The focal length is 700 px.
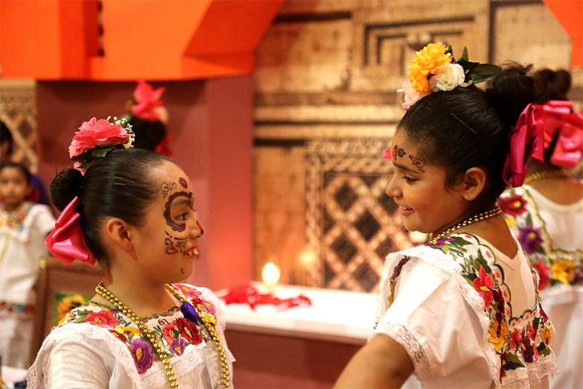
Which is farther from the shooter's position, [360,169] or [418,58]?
[360,169]

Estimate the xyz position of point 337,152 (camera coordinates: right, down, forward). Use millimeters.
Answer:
(244, -223, 3717)

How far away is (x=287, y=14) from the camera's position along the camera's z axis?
380 cm

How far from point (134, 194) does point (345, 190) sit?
2161 millimetres

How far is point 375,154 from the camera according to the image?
11.9 feet

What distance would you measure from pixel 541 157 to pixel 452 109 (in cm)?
31

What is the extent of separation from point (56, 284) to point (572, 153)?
2.56 m

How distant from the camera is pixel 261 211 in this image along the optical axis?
13.0 ft

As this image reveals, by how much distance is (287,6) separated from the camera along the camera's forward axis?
380 centimetres

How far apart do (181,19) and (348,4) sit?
870mm

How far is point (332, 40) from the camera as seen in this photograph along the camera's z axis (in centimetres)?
371

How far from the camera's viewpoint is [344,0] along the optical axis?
144 inches

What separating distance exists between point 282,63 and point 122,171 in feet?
7.45

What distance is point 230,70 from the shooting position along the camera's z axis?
3689mm

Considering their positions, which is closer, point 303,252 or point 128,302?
point 128,302

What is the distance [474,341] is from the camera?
1418 millimetres

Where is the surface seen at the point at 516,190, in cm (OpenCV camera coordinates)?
(93, -1, 290)

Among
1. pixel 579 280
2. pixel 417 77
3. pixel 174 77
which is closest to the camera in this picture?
pixel 417 77

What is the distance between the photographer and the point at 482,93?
5.39 ft

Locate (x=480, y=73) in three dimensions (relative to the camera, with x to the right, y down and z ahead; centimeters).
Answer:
(45, -29, 167)

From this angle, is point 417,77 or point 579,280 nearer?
point 417,77

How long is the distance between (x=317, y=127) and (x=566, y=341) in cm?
162

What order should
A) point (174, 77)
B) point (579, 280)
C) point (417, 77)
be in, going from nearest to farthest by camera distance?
point (417, 77)
point (579, 280)
point (174, 77)
